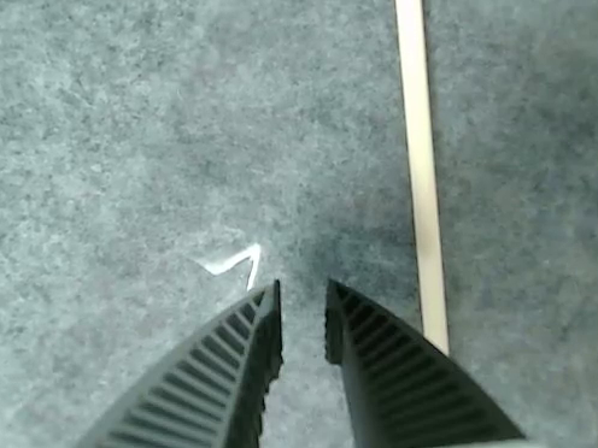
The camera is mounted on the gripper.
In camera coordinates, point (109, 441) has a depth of 83 millimeters.
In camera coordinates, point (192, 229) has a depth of 138 millimeters.
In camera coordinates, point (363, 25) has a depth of 125 millimeters.
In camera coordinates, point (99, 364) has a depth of 147 millimeters.
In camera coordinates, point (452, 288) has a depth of 135 millimeters.
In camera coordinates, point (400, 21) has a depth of 120 millimeters.
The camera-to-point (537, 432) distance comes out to 141 millimeters.
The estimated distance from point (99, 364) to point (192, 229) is 45 millimeters.
